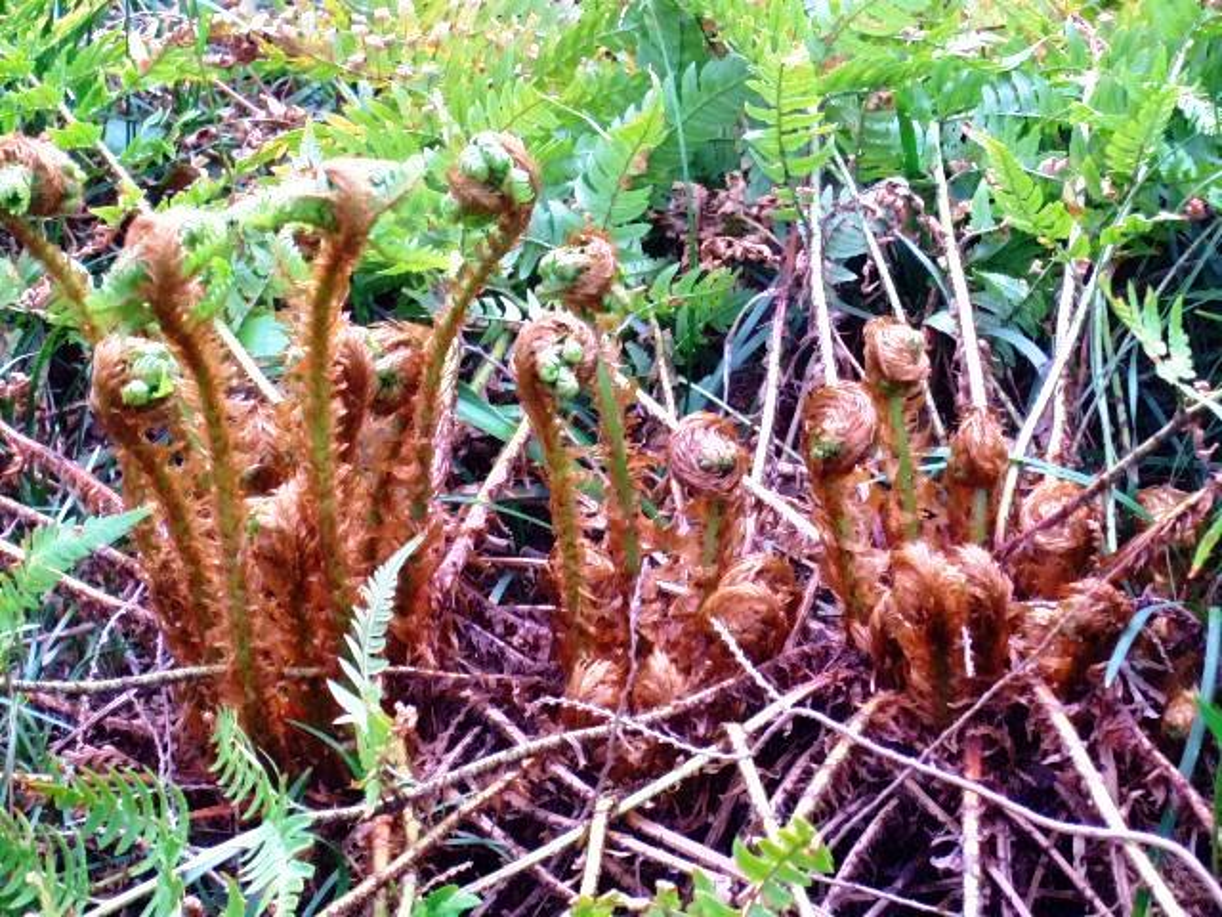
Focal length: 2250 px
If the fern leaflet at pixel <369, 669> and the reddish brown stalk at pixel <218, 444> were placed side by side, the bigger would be the reddish brown stalk.
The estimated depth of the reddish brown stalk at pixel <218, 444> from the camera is 1.095 meters.
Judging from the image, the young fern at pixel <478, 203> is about 0.261 meters long.
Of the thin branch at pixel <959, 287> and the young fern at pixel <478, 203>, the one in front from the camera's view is the young fern.
